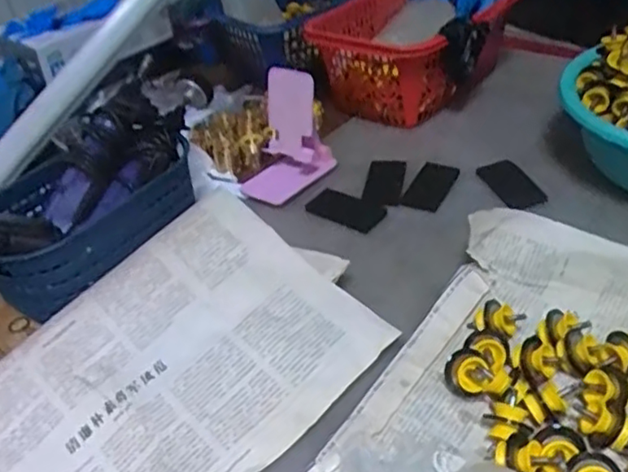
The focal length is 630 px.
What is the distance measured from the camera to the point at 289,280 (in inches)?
21.25

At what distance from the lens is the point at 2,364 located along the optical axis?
50.5 centimetres

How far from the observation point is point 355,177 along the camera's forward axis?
2.344 ft

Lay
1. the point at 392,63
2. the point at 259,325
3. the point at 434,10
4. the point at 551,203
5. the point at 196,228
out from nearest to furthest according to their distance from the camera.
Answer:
the point at 259,325
the point at 196,228
the point at 551,203
the point at 392,63
the point at 434,10

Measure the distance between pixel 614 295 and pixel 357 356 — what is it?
223 millimetres

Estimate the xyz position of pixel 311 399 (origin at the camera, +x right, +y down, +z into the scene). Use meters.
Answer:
(-0.002, 0.122, 0.466)

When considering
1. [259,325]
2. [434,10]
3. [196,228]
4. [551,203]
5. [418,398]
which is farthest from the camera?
[434,10]

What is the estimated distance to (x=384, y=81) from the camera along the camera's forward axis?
0.787 metres

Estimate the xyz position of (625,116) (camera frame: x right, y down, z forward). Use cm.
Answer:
(29.4, -11.3, 59.4)

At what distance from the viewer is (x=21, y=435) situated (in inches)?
18.96

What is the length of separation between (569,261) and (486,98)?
349 millimetres

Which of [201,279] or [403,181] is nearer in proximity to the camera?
[201,279]

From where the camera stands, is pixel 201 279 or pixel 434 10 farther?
pixel 434 10

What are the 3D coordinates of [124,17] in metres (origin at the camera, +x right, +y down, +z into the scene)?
(-0.202, -0.233, 0.671)

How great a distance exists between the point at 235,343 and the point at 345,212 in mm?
217

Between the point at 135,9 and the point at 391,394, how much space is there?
486mm

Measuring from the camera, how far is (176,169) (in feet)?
2.054

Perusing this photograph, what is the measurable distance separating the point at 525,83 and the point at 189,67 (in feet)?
1.528

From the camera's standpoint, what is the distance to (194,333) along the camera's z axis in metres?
0.515

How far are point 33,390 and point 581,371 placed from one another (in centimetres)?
41.4

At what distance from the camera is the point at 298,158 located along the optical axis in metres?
0.715

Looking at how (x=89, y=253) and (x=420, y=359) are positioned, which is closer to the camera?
(x=420, y=359)

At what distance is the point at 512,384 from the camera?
0.438 metres
